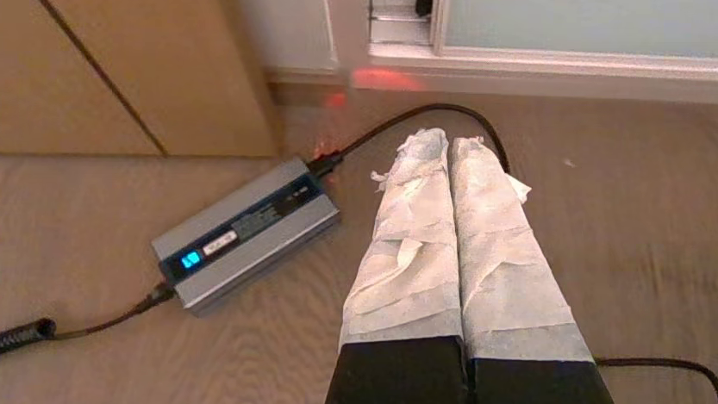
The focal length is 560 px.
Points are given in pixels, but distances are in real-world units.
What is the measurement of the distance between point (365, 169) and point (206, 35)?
0.315m

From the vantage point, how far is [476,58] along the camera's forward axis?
78.4cm

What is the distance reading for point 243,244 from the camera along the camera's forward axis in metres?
0.712

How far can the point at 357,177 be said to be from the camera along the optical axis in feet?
2.608

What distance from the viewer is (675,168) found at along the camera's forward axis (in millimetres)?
776

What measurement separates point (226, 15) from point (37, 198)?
463 millimetres

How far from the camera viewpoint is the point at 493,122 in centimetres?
81.8

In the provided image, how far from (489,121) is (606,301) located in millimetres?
298

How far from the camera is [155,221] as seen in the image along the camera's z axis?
78.7cm

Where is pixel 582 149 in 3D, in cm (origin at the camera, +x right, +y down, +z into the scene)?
(32.3, -7.6, 79.4)

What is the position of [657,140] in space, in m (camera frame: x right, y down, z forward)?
(0.437, -0.089, 0.794)

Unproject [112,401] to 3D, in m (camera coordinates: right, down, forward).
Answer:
(-0.295, 0.239, 0.701)

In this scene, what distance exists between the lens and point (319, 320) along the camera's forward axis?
0.723 m

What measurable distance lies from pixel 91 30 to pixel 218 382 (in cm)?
42.3

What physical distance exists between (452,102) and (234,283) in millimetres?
405

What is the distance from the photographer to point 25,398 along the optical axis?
0.710 meters

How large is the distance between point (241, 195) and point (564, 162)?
0.450 meters

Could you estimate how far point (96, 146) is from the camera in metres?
0.778
